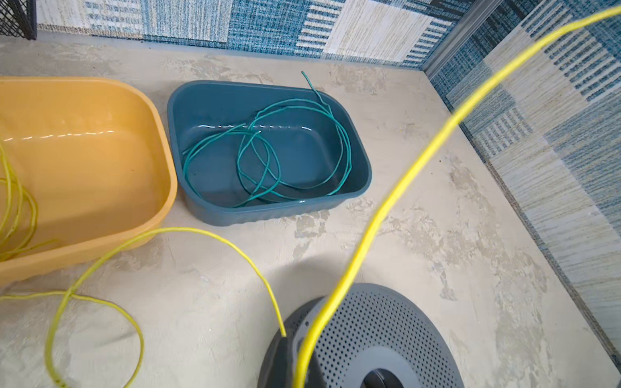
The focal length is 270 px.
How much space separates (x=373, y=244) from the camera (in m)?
0.40

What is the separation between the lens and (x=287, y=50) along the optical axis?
1.799 ft

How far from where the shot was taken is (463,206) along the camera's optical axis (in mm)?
541

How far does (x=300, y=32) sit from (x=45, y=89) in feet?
1.37

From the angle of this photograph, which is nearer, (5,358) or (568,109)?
(5,358)

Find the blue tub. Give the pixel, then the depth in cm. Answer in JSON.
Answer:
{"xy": [361, 155], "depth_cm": 38.2}

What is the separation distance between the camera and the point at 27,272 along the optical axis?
19.9cm

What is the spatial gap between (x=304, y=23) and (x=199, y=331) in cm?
50.9

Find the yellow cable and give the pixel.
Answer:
[404,183]

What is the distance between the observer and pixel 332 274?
35.0 centimetres

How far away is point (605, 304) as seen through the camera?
0.56m

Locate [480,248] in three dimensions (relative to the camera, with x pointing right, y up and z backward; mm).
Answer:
(305, -93, -503)

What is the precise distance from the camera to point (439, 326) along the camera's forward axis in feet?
1.26

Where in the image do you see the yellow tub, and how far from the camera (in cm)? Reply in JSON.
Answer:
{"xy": [160, 134], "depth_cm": 26.0}

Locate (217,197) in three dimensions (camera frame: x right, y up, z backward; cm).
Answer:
(-11.5, -0.4, -32.3)

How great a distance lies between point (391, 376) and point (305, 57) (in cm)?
53.2

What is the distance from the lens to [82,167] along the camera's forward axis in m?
0.28

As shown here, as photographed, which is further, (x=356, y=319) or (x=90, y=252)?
(x=356, y=319)

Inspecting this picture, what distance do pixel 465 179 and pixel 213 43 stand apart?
55.6cm

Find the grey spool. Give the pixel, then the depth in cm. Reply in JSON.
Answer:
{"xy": [407, 325], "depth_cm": 28.3}

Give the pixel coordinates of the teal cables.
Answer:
[260, 163]

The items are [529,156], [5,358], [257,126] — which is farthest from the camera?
[529,156]
